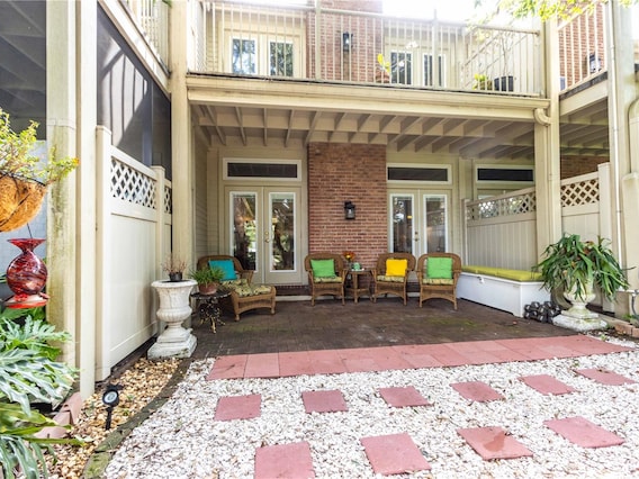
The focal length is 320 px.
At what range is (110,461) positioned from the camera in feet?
5.23

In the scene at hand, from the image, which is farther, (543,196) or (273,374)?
(543,196)

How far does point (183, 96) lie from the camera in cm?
393

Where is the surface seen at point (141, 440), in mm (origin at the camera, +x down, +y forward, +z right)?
(1063, 1755, -940)

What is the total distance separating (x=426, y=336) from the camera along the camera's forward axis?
3.51 meters

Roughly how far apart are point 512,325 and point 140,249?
427 cm

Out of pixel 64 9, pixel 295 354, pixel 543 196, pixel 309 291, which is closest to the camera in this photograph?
pixel 64 9

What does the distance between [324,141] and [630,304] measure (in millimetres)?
5060

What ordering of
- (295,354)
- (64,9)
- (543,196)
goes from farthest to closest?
(543,196) > (295,354) > (64,9)

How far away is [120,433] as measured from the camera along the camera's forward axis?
5.98 ft

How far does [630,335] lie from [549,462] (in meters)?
3.06

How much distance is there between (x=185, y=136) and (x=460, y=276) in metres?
4.99

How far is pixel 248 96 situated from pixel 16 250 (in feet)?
9.46

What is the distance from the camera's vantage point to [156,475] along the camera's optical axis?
149 centimetres

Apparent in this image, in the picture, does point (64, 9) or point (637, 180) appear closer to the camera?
point (64, 9)

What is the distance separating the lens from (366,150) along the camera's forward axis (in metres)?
6.25

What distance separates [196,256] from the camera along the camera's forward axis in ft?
16.8

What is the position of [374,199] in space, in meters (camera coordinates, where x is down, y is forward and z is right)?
(-0.78, 6.24, 1.07)

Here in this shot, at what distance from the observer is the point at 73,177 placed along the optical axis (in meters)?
2.13

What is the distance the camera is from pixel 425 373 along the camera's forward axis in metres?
2.54

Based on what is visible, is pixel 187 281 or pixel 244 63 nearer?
pixel 187 281

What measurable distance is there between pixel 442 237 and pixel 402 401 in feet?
17.0

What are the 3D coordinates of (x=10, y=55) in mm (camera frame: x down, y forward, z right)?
(-1147, 2099, -1919)
